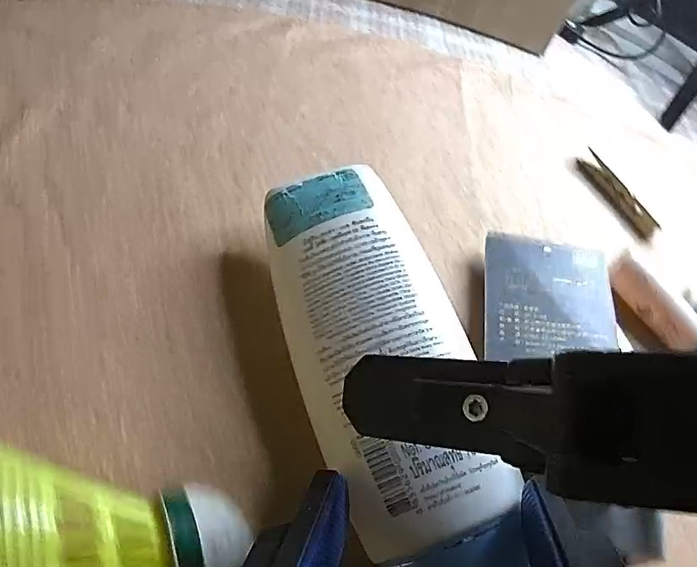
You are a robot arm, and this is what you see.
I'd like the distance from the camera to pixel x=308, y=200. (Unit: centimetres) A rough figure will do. 15
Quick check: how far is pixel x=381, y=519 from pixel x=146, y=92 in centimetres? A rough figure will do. 19
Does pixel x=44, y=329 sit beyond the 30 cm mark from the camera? Nope
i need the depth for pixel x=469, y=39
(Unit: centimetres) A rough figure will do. 30
